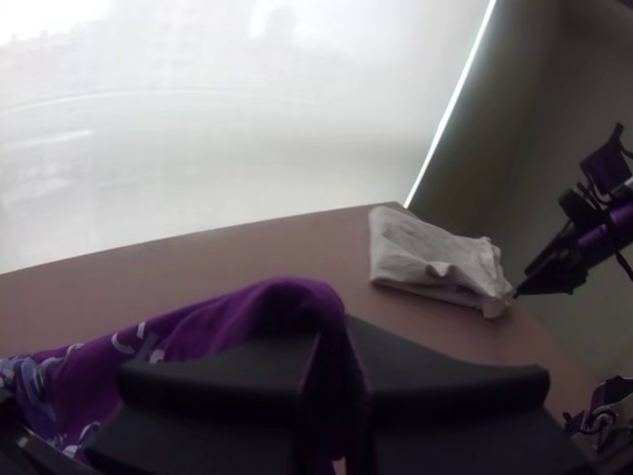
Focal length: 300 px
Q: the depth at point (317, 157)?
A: 72.2cm.
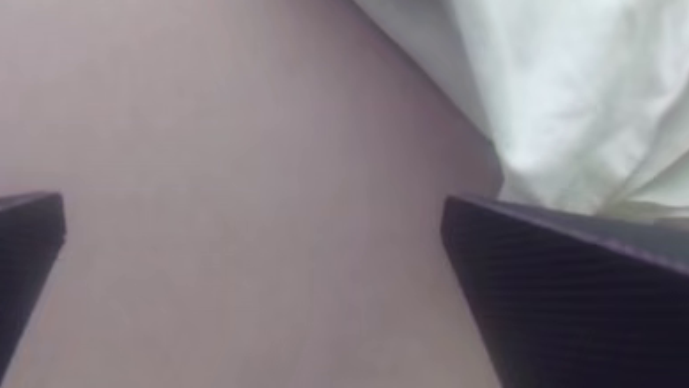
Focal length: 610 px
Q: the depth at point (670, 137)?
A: 23.1cm.
